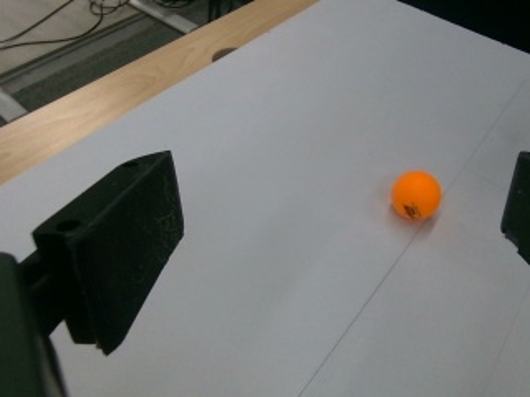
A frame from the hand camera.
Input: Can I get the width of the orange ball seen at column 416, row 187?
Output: 38 millimetres
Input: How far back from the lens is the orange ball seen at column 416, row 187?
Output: 281 millimetres
